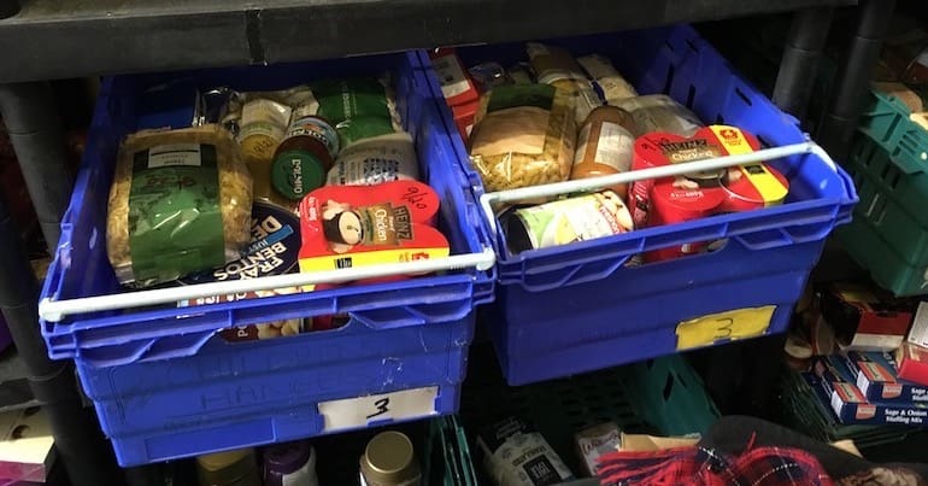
### Give an estimate of the overall length of the package with orange label at (369,226).
0.12 metres

### From end to end, how long is the tin can at (568,221)?
0.12 metres

### Hey, how wide's the bag of pasta at (177,205)?
0.14 metres

